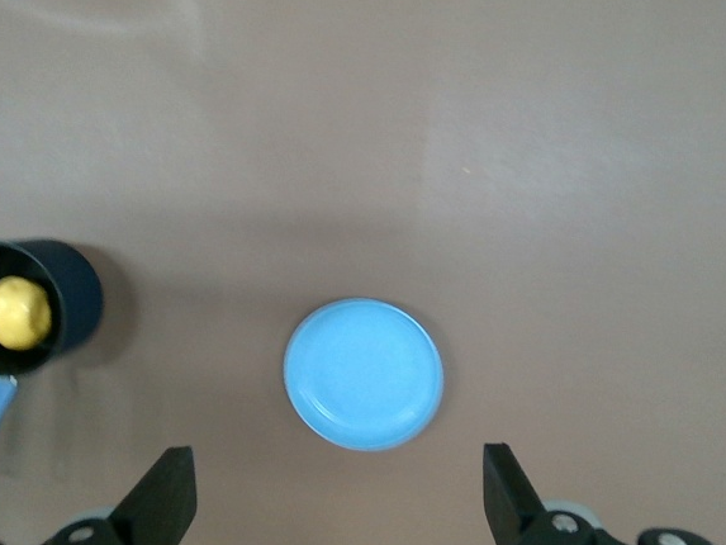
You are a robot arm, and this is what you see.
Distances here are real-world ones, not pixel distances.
Euclidean the point at (648, 475)–the point at (191, 368) = 61.6 cm
distance from camera to the point at (678, 126) = 55.3 cm
foreground pick, the point at (645, 536) vs the point at (613, 340) = The point at (645, 536)
the point at (648, 475) camera range = 61.7 cm
